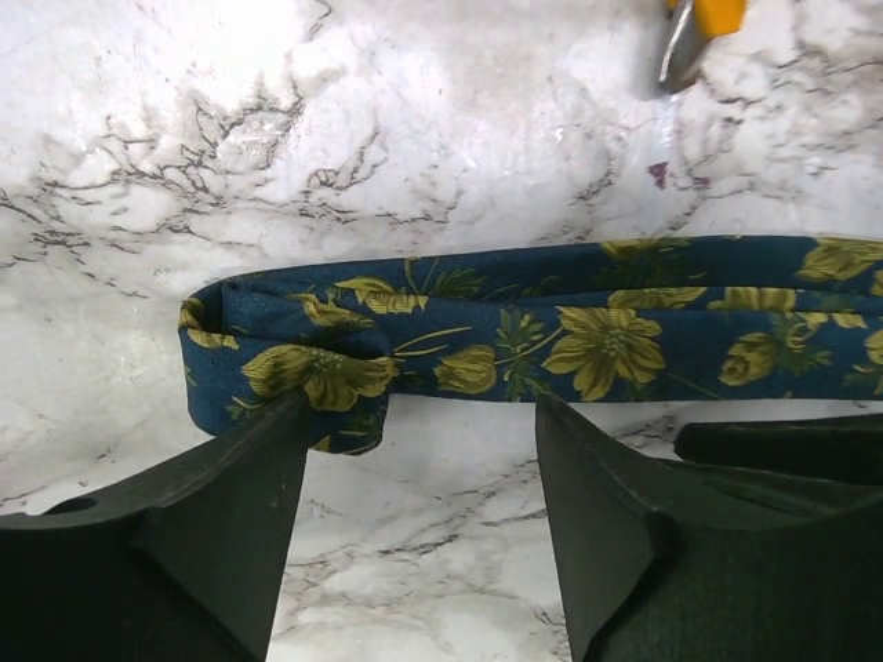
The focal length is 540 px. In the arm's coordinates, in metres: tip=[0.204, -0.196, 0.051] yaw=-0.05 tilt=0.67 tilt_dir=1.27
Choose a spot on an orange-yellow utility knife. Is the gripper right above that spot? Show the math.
Orange-yellow utility knife: at (700, 21)
Going straight down, the gripper lands at: (407, 374)
Offset right in the image ≈ 0.090 m
Offset up in the image ≈ 0.109 m
Image right, in the arm's axes = (cos(yaw), sin(yaw)) = (cos(-0.05), sin(-0.05)) = (0.999, -0.050)
Image up, in the arm's axes = (-sin(yaw), cos(yaw)) = (0.050, 0.999)
Move = offset right × image right + offset up × image up = 0.090 × (0.999, -0.050) + 0.109 × (0.050, 0.999) = (0.095, 0.104) m
Target = tip + move = (0.204, -0.196) + (0.095, 0.104) = (0.299, -0.092) m
Distance to move = √(0.095² + 0.104²) = 0.141 m
Lined up (within 0.02 m)? 0.141 ≥ 0.02, so no
